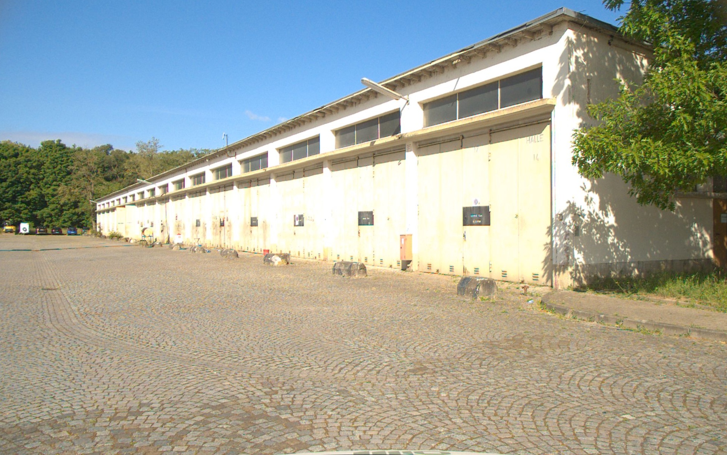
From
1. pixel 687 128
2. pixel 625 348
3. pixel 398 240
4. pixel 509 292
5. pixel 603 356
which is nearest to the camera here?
pixel 603 356

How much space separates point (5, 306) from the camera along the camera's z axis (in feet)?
42.2

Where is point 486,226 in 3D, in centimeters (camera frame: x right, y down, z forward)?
(313, -2, 1560)

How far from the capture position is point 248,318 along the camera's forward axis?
33.9ft

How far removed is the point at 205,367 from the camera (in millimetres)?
7014

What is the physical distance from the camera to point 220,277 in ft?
60.6

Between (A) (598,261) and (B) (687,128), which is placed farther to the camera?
(A) (598,261)

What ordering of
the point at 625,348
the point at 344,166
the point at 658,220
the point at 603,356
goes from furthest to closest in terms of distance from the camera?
1. the point at 344,166
2. the point at 658,220
3. the point at 625,348
4. the point at 603,356

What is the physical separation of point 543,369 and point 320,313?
16.1 feet

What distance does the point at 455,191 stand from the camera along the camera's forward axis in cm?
1672

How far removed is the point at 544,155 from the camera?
13.8 m

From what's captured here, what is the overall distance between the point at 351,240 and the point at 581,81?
1104cm

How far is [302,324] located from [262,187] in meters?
21.7

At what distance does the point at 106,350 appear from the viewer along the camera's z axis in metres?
8.00

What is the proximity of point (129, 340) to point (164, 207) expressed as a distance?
46666 millimetres

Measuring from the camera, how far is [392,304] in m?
11.8

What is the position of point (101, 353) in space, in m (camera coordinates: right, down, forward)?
(-3.35, 1.53, 7.86)

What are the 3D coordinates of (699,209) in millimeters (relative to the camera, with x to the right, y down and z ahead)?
(8307, -430, 15056)

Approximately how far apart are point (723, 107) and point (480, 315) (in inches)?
186

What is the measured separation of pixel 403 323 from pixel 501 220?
607cm

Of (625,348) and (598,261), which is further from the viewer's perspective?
(598,261)

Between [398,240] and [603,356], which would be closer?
[603,356]

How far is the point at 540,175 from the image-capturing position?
45.7 ft
